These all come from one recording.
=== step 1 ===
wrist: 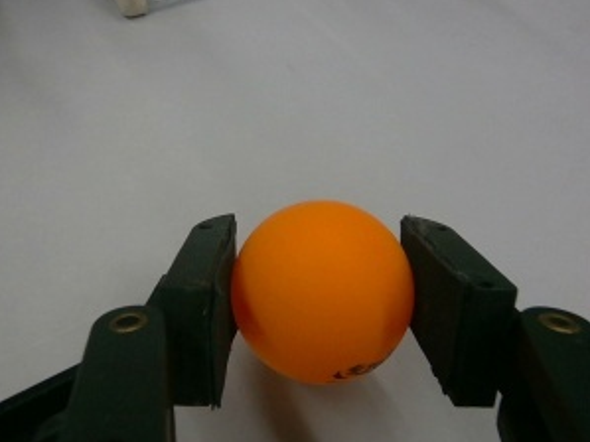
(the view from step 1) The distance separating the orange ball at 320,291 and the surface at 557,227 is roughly 12.5 cm.
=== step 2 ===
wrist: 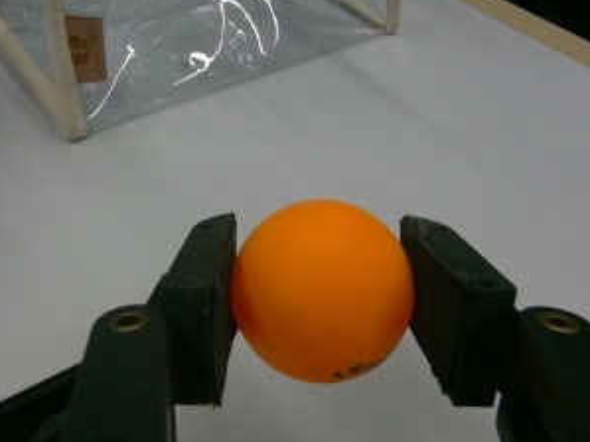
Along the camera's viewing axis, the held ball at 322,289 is 7.1 cm out.
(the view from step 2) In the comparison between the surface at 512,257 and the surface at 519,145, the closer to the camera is the surface at 512,257.
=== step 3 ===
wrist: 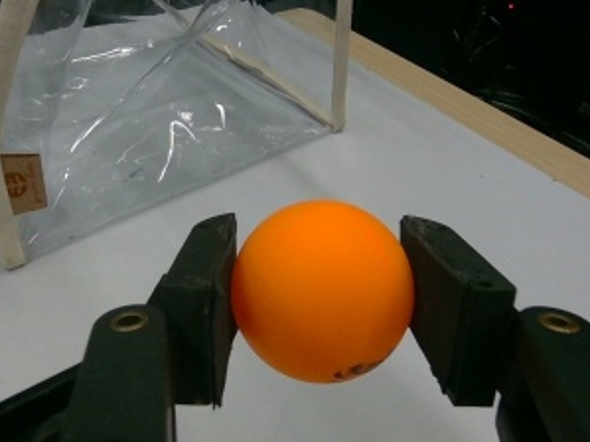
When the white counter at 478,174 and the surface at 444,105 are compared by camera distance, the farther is the surface at 444,105.
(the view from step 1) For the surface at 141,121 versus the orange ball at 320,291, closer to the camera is the orange ball at 320,291.
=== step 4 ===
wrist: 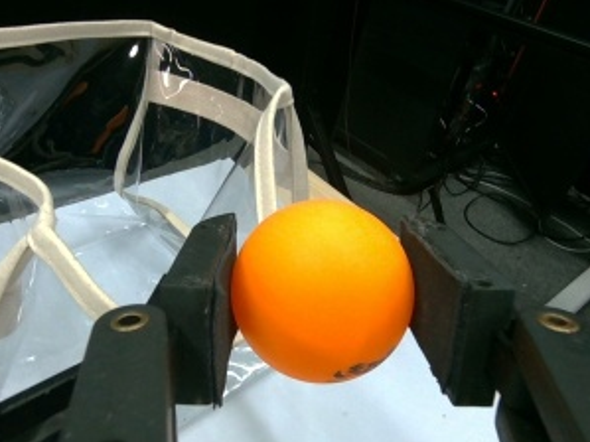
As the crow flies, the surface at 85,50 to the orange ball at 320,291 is 30.0 cm.
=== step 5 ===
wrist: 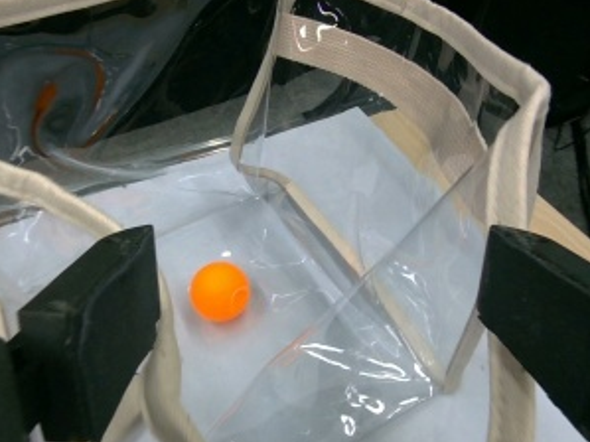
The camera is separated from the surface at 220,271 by 28.0 cm.
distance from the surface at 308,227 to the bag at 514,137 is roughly 23.8 cm
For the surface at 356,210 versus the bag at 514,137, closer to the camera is the bag at 514,137.
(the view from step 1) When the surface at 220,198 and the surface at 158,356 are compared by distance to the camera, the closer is the surface at 158,356.
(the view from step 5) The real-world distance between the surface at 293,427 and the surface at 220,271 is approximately 10.6 cm.
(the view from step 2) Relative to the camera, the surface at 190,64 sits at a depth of 27.8 cm.
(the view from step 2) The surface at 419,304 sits 8.6 cm from the camera.
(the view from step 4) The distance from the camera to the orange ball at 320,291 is 7.9 cm.
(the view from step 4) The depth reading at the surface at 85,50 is 30.0 cm.
